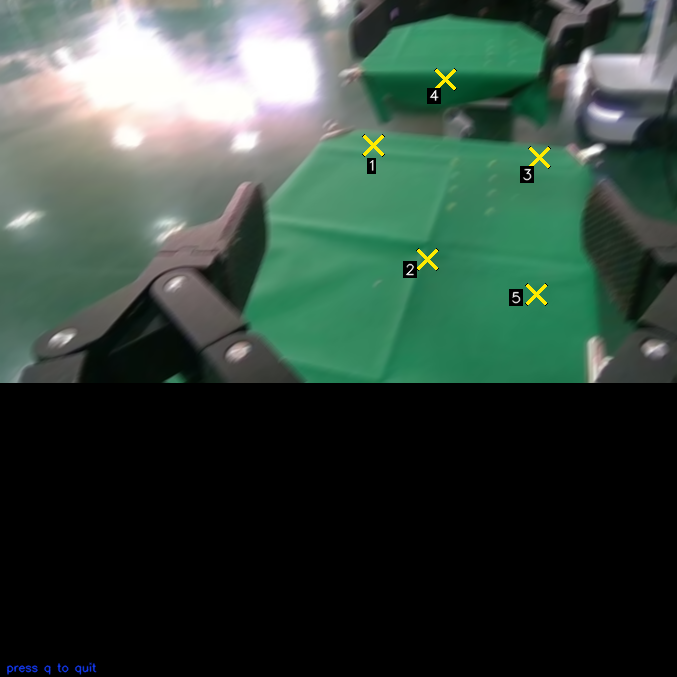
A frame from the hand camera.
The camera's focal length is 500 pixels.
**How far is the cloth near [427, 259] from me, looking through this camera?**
The camera is 79.9cm from the cloth near [427, 259].

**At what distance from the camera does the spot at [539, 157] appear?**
Its depth is about 102.3cm.

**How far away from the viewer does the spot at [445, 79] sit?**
That's 148.3cm.

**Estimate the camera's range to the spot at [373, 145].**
Around 110.3cm.

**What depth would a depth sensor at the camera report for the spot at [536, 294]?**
It's roughly 72.0cm from the lens.

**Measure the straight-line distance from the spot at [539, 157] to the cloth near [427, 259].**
My estimate is 40.6cm.

